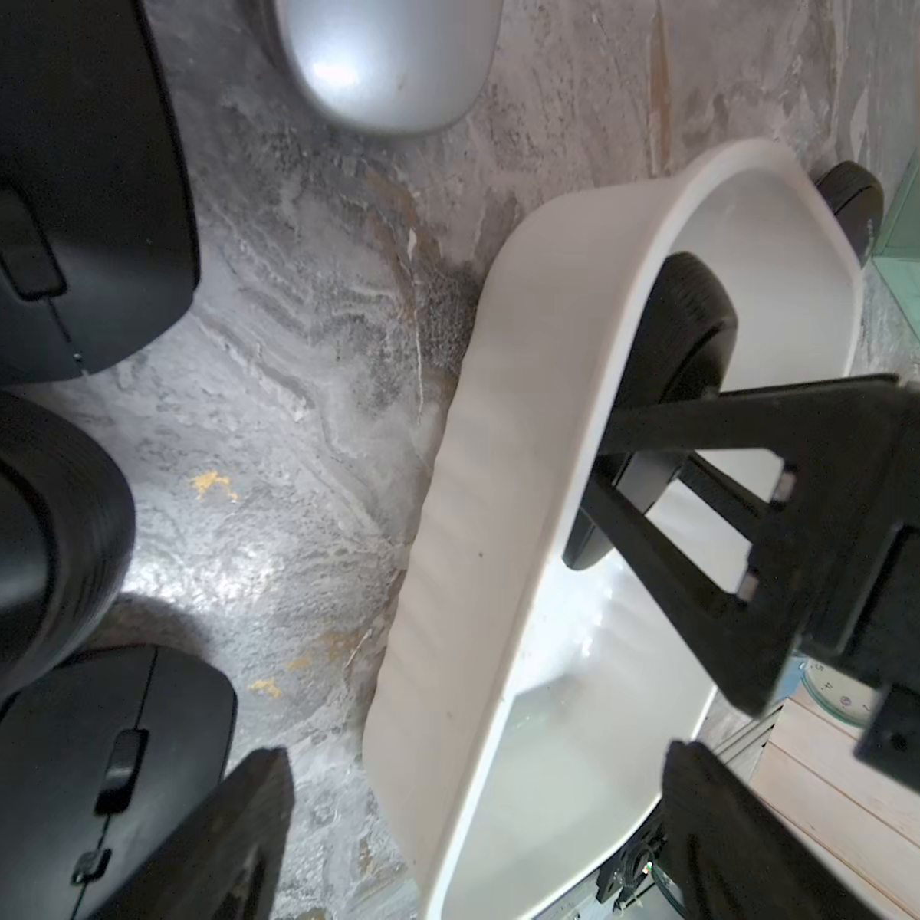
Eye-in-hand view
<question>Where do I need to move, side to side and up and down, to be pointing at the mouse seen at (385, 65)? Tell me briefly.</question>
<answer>2 centimetres left and 11 centimetres up to line up with the mouse seen at (385, 65).</answer>
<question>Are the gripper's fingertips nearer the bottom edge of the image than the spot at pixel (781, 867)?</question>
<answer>No.</answer>
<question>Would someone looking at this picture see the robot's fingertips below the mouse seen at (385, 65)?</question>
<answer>Yes.</answer>
